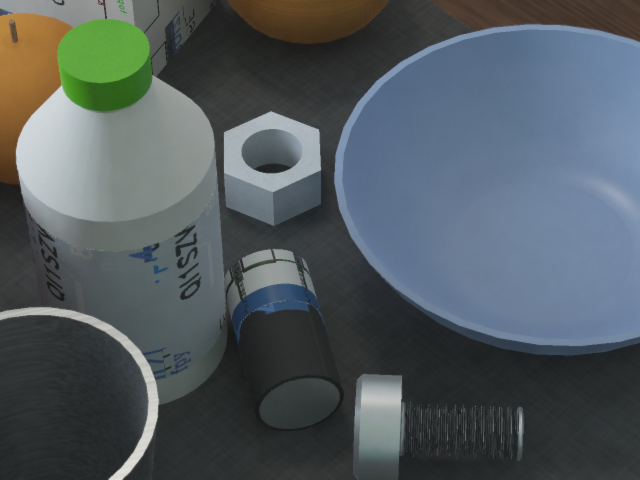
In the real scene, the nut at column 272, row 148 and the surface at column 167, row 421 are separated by 135 mm, point to point.
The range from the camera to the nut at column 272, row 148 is 811 mm.
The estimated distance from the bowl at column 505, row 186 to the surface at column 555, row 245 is 36 mm.
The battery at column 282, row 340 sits 716 mm from the camera.
